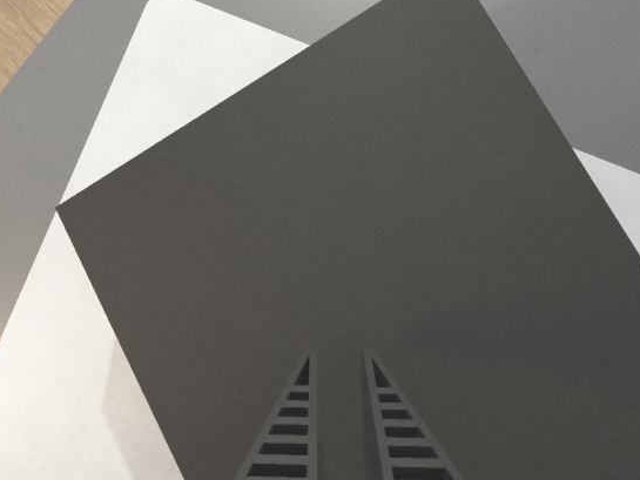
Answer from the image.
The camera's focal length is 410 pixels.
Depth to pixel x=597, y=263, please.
roughly 14 centimeters
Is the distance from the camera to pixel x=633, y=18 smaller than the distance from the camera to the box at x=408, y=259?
no
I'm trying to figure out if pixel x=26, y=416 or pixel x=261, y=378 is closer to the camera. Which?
pixel x=261, y=378
